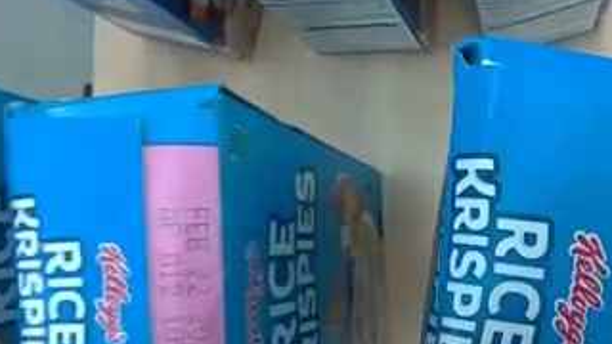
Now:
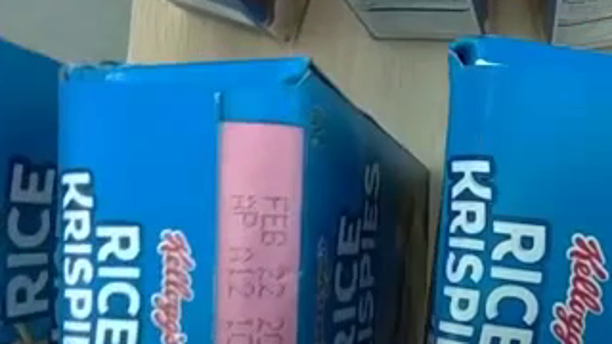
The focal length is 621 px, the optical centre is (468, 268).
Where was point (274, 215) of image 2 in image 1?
[196, 223]
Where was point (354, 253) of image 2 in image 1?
[289, 253]
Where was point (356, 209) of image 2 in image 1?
[288, 214]
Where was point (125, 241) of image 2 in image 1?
[68, 255]
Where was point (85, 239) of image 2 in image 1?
[34, 255]
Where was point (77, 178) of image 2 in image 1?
[24, 203]
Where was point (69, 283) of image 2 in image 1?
[24, 295]
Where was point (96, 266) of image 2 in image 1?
[45, 278]
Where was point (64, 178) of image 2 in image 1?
[13, 203]
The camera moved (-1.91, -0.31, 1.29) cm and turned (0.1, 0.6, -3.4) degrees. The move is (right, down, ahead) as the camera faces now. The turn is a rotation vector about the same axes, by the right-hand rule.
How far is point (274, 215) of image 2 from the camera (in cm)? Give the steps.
Same point in image 1: (196, 223)
Lens distortion: small
Without the rotation = (196, 223) rotated by (-0.1, -0.6, 3.4) degrees = (191, 208)
Shift in x = 191 − 274 = -83 px
Pixels from centre = 191 − 468 = -277 px
Depth = (focal length × move right − pixels from centre × move ahead) / shift = (621 × (-1.91) − (-277) × 1.29) / (-83) = (-1186.11 − (-357.33)) / (-83) = -828.78 / (-83) = 10.0 cm
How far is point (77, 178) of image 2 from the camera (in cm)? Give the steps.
Same point in image 1: (24, 203)
Lens distortion: too large to triangulate
Depth by eye ≈ 9.1 cm
